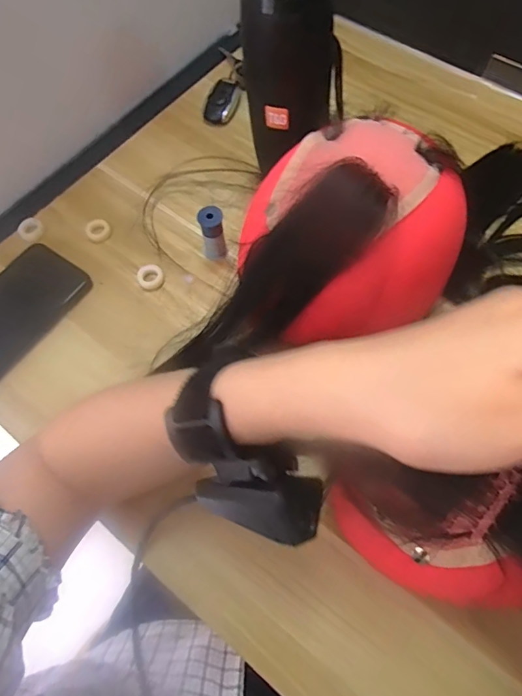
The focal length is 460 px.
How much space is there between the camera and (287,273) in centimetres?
31.9

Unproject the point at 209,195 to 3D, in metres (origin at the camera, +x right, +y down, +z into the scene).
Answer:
(-0.052, -0.154, 0.461)

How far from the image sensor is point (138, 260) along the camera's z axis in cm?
43.6

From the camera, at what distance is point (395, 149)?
1.032ft

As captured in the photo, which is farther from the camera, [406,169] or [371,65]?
[371,65]

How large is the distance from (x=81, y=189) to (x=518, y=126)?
465 mm

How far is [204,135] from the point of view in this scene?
495mm

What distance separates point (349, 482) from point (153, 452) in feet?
0.431

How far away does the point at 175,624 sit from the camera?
1.637 ft

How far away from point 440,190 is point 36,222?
1.221 ft

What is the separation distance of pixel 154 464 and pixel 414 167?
26.9cm

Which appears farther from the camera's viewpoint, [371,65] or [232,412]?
[371,65]

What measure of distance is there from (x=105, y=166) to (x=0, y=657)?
0.435 meters

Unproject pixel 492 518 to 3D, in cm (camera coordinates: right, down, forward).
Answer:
(11.7, 8.6, 23.0)

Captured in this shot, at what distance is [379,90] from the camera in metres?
0.447

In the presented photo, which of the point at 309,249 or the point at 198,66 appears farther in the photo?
the point at 198,66

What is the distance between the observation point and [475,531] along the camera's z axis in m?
0.233

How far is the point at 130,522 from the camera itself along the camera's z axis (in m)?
0.314

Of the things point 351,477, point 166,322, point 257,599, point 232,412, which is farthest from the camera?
point 166,322

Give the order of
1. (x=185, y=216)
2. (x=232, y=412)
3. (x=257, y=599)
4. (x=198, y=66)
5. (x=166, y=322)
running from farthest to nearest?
1. (x=198, y=66)
2. (x=185, y=216)
3. (x=166, y=322)
4. (x=257, y=599)
5. (x=232, y=412)

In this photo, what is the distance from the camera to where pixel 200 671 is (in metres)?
0.436

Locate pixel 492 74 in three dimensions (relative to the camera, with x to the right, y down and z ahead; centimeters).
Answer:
(25.4, -30.0, 50.2)

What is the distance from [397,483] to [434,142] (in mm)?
237
